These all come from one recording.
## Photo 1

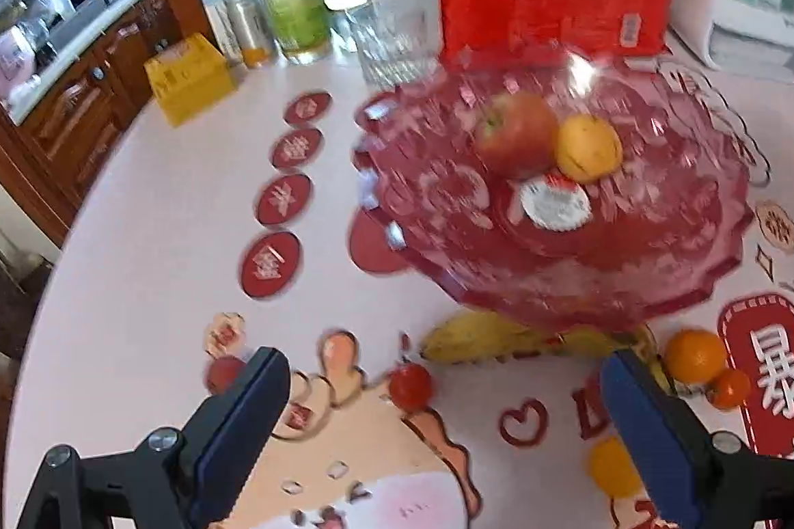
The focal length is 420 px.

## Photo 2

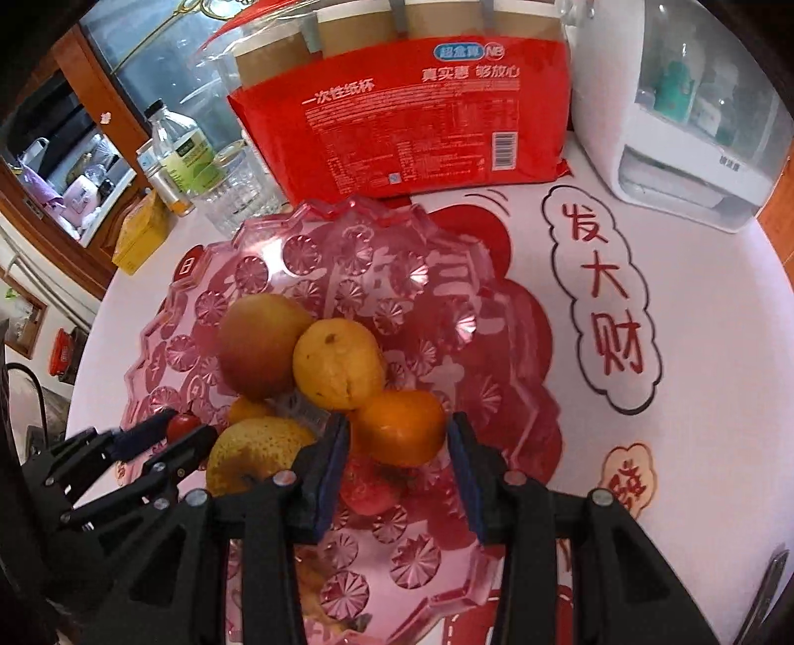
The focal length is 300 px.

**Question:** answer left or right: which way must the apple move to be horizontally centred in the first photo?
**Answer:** Left

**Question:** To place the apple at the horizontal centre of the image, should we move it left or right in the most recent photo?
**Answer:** Right

